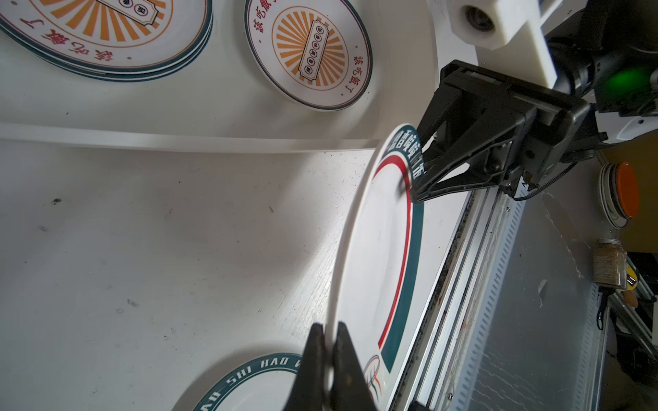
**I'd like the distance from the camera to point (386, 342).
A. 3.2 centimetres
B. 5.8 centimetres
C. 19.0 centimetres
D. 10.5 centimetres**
C. 19.0 centimetres

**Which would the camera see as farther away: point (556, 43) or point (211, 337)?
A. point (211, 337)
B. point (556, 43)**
A. point (211, 337)

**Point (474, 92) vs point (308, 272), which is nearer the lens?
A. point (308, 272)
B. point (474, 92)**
B. point (474, 92)

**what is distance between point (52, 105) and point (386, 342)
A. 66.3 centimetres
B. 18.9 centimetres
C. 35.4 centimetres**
C. 35.4 centimetres

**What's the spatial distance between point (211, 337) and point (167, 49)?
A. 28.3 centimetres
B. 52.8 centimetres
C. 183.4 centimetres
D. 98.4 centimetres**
A. 28.3 centimetres

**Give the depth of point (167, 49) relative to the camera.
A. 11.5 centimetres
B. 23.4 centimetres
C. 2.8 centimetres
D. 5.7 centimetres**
B. 23.4 centimetres

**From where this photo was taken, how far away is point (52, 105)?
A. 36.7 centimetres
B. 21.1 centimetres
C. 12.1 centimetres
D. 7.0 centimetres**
B. 21.1 centimetres

